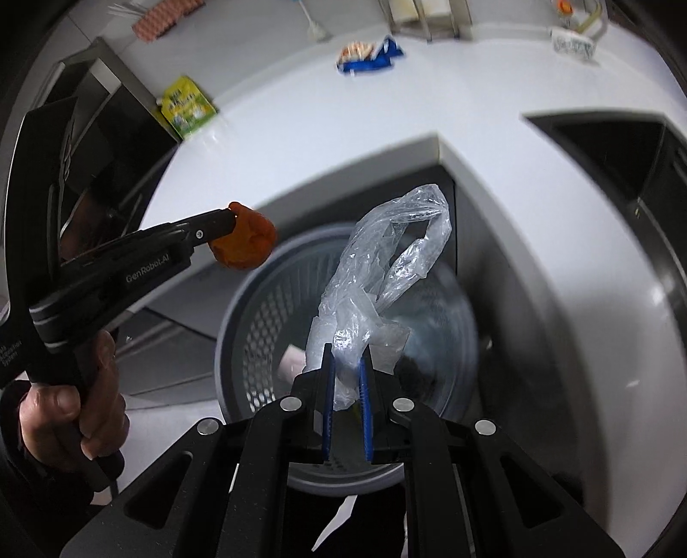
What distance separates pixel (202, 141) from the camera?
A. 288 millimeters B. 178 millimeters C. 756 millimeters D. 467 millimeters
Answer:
D
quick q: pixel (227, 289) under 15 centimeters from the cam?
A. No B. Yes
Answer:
A
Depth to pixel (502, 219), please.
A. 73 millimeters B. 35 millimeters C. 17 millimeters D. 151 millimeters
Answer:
D
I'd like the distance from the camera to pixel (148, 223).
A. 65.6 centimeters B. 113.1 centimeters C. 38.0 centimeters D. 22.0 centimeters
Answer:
C
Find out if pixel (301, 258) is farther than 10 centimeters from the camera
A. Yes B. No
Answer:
A
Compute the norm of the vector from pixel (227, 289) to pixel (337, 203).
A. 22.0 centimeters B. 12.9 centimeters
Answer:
A
